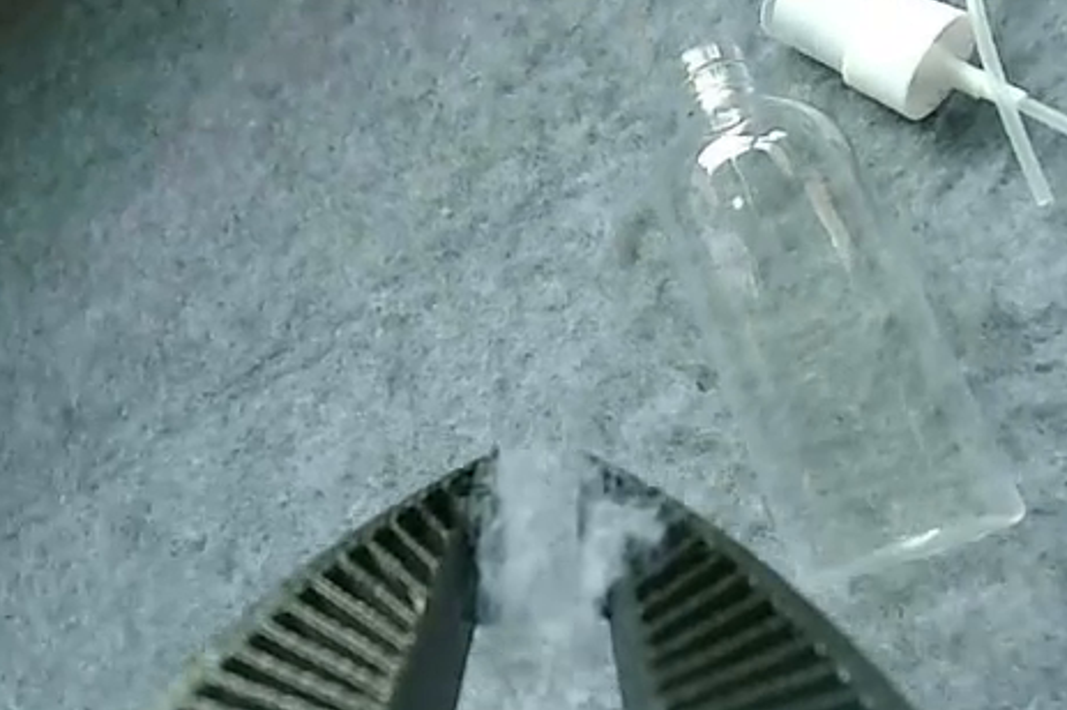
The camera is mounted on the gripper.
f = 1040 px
- How much does the loose bottle measure along its longest side? Measure in cm. Answer in JSON.
- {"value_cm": 11.6}
- How wide do my fingers need to spread to hold the loose bottle? Measure in cm. Answer in JSON.
- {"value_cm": 4.5}
